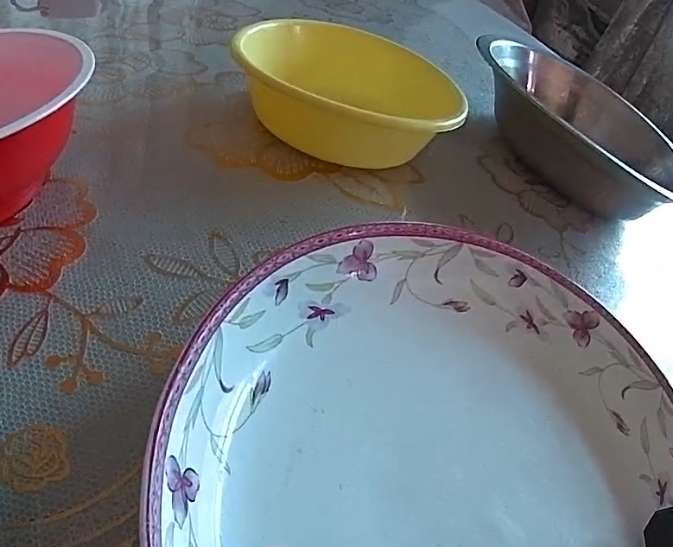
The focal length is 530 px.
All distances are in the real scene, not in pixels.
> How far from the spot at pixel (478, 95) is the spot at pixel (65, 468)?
Around 37.9 cm.
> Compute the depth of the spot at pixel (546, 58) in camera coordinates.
Around 34.6 cm.
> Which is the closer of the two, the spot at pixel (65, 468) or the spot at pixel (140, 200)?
The spot at pixel (65, 468).
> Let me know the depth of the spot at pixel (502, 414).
Around 17.4 cm.
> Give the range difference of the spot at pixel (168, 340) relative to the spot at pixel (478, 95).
Around -22.9 cm.
